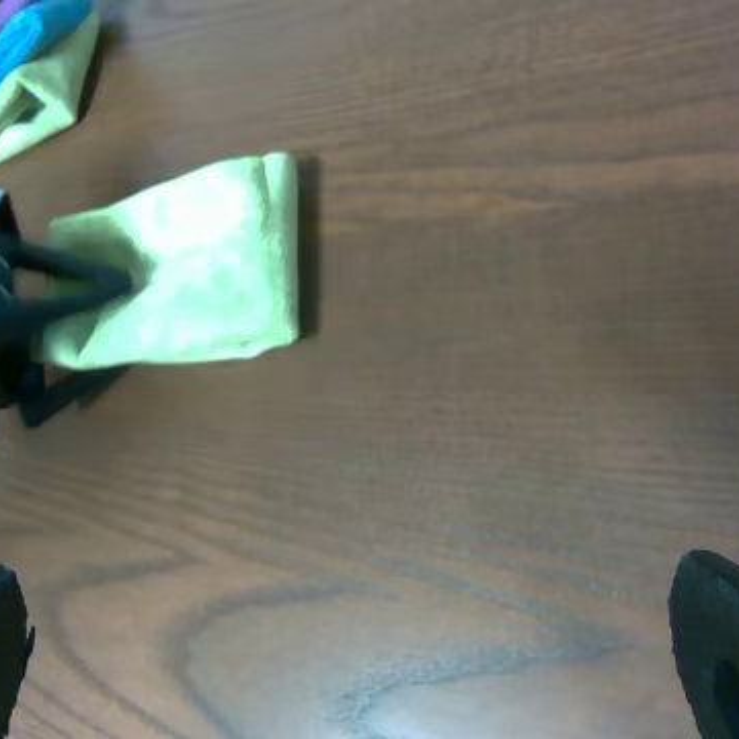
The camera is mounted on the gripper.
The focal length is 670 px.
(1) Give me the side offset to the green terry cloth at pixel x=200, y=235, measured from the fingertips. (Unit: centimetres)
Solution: About 7.4cm to the left, I think.
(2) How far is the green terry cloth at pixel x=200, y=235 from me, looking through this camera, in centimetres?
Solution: It's roughly 36.3cm from the lens.
